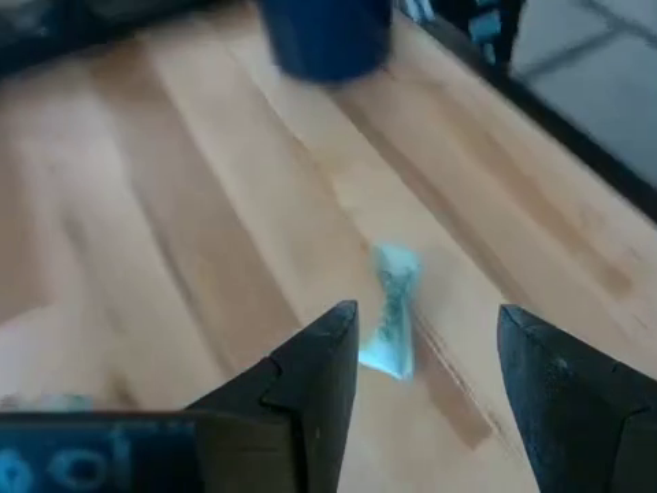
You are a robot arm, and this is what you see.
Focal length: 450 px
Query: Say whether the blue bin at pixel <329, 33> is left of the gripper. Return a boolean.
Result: true
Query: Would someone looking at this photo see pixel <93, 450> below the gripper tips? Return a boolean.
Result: true
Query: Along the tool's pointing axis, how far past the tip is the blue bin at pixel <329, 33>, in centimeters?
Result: 21.8 cm
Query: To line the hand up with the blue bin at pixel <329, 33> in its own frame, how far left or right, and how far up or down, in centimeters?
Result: 5.3 cm left, 9.0 cm up
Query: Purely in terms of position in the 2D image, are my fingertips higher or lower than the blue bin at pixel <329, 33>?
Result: lower
